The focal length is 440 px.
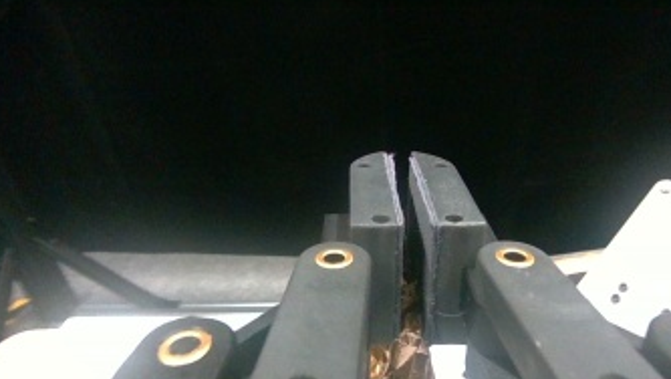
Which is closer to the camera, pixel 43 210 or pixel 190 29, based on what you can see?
pixel 190 29

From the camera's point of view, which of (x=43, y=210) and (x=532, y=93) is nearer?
(x=532, y=93)

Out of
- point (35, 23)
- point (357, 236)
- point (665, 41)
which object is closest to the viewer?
point (357, 236)

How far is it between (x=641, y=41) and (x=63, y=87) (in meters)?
1.439

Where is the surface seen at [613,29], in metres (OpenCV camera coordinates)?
(0.624, -0.361, 0.940)

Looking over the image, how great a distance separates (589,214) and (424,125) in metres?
0.528

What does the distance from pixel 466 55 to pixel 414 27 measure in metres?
0.139

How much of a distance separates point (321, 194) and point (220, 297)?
0.432 meters

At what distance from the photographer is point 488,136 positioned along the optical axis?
108.9 cm

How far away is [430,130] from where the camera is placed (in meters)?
1.103

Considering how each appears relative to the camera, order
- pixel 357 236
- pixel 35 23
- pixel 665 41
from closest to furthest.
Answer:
1. pixel 357 236
2. pixel 665 41
3. pixel 35 23

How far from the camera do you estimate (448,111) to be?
107.5 centimetres

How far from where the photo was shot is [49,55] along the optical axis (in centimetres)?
118.8

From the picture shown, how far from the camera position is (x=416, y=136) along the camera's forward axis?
1.117 meters

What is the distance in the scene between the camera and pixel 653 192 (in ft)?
0.709

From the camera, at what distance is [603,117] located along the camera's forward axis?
1027 mm

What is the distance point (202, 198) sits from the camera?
1317mm

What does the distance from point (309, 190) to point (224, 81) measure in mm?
360

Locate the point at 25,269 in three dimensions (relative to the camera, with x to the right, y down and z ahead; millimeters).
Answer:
(-896, 232, 1328)

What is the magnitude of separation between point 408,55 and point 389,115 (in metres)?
0.153

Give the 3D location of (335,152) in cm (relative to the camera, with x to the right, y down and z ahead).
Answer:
(0.2, -9.9, 117.6)

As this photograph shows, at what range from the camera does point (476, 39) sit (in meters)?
0.993

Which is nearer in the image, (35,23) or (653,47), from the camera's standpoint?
(653,47)
